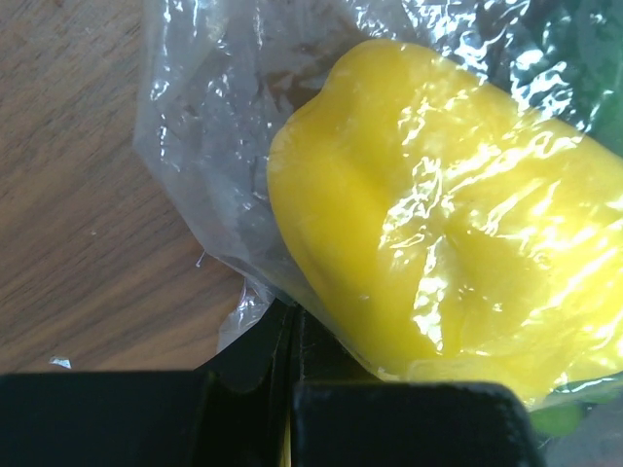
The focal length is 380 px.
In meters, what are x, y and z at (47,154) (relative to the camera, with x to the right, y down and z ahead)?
(-0.079, -0.024, 0.109)

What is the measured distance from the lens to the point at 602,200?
80 mm

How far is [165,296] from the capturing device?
0.15 metres

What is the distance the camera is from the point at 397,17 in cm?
9.7

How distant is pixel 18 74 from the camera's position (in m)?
0.10

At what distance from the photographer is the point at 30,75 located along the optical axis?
97 millimetres

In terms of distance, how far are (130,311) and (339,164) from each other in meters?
0.11

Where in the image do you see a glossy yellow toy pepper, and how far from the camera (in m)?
[437,213], 0.082 m

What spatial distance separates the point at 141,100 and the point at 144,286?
0.07 m

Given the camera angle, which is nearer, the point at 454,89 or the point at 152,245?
the point at 454,89

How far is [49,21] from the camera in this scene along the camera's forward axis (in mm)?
91

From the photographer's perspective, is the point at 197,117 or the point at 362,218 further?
the point at 197,117

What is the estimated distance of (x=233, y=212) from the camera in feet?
0.39

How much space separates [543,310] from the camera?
0.08 meters

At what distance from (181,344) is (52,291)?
0.176 ft

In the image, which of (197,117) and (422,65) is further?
(197,117)

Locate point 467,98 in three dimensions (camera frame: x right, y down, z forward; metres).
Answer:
(0.032, -0.029, 0.079)

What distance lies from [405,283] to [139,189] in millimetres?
87
